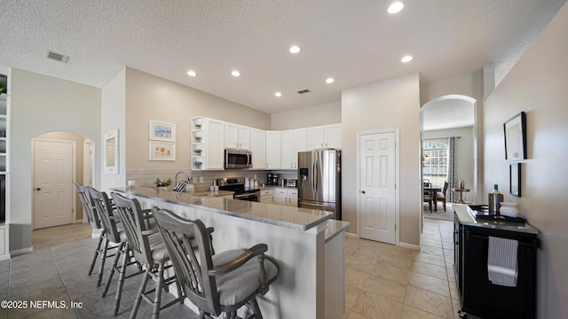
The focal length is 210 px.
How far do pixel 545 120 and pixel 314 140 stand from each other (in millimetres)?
3678

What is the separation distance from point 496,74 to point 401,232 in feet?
9.62

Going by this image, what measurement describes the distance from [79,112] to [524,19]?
6.81 meters

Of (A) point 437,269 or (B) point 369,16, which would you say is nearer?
(B) point 369,16

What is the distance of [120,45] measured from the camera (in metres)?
2.79

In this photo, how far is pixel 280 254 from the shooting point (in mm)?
1438

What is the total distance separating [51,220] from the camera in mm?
4891

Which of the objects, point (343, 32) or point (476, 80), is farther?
point (476, 80)

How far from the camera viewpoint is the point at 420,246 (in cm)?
358

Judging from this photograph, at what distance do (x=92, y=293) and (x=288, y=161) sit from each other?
13.4 ft

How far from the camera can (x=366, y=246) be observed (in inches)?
145

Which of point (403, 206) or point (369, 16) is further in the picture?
point (403, 206)

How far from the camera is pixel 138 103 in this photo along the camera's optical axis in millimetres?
3529

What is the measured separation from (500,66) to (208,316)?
16.1 feet

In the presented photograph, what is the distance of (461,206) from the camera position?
8.84 feet

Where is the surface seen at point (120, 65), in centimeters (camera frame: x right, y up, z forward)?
(-258, 149, 334)

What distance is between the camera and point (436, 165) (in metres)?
9.12

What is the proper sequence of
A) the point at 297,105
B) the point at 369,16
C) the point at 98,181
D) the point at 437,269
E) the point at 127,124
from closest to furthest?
the point at 369,16 < the point at 437,269 < the point at 127,124 < the point at 98,181 < the point at 297,105

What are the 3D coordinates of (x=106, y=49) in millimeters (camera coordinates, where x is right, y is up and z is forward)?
(-2408, 1503, 2875)

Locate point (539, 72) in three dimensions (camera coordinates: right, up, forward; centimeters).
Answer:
(204, 70, 169)

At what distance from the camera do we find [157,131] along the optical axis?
3.75 meters

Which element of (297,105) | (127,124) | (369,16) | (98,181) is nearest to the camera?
(369,16)

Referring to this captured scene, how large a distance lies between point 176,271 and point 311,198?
351 cm
